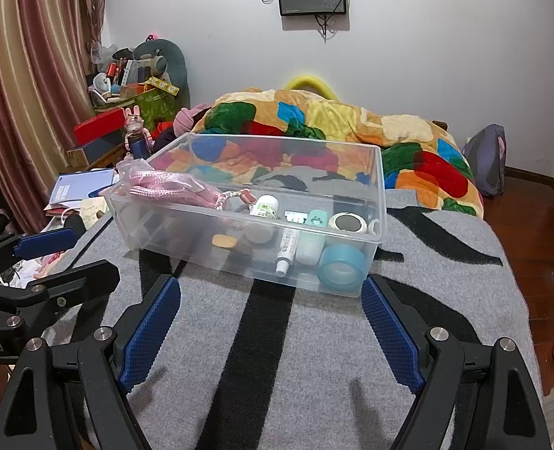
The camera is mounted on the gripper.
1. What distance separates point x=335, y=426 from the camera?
132 mm
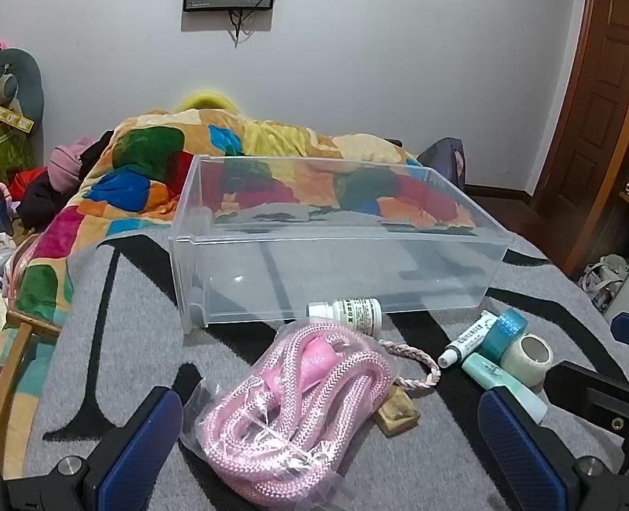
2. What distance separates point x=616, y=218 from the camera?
1164 mm
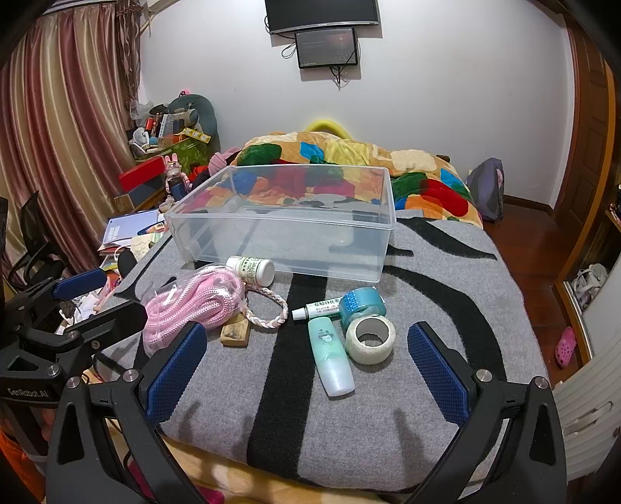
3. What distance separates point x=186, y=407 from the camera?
151 mm
